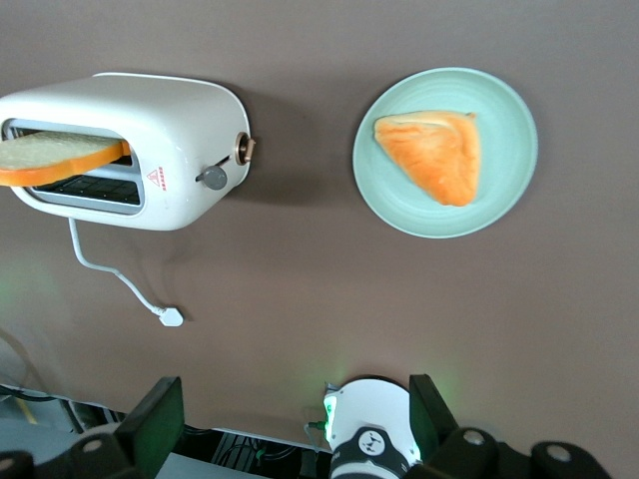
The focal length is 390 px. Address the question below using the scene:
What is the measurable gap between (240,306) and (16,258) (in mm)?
442

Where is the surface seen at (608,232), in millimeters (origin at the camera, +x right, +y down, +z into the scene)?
(344, -10, 460)

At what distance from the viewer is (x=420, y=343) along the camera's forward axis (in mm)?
605

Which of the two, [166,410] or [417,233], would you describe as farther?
[417,233]

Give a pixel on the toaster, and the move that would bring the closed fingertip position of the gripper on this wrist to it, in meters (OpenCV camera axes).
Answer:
(151, 131), offset (-0.145, -0.152, 0.189)

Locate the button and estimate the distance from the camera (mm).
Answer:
(212, 179), 371 mm

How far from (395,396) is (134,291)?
0.46 m

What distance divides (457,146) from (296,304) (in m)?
0.35

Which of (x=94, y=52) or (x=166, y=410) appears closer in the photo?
(x=166, y=410)

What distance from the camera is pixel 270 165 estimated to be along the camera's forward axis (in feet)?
1.67

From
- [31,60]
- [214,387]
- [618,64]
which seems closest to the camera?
[618,64]

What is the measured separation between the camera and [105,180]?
0.43 meters

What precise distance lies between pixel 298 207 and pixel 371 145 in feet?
0.45

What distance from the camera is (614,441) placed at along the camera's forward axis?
0.62 metres

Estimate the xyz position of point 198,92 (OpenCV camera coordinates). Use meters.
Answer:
(-0.137, -0.162, 0.419)

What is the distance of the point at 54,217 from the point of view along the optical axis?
25.07 inches

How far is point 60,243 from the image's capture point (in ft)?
2.18

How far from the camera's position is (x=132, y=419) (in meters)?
0.11

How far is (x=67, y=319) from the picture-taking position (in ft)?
2.51
